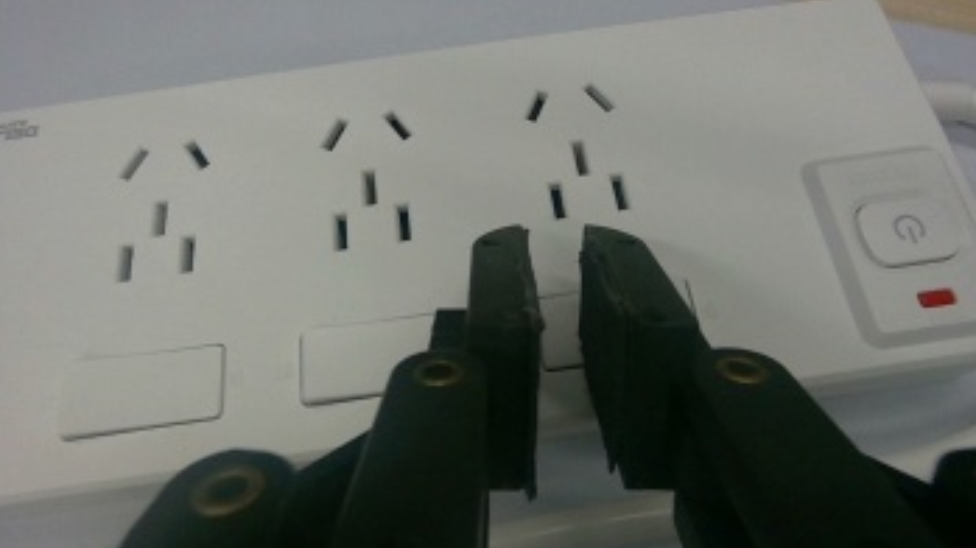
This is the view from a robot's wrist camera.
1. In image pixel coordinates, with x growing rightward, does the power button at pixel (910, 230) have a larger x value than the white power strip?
Yes.
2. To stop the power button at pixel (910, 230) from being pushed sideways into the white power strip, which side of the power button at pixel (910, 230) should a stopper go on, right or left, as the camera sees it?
Left.
